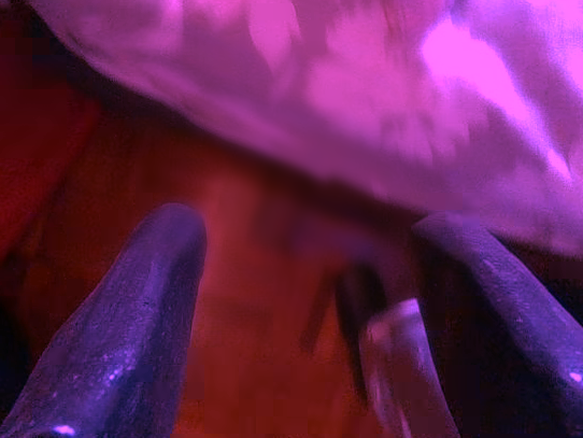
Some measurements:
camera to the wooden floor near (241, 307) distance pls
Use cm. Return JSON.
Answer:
{"estimate_cm": 64.0}
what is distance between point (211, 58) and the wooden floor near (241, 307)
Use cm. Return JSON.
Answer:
{"estimate_cm": 44.2}
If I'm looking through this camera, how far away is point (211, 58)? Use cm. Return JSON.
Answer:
{"estimate_cm": 26.3}
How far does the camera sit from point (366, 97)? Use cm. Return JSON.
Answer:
{"estimate_cm": 25.6}
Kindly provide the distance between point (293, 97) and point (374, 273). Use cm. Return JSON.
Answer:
{"estimate_cm": 40.5}
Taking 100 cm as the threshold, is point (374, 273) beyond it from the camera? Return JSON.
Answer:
{"estimate": false}
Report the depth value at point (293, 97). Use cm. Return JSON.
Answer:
{"estimate_cm": 27.7}
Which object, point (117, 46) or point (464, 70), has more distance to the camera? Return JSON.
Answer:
{"estimate": "point (117, 46)"}
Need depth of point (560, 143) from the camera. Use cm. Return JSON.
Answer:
{"estimate_cm": 24.8}
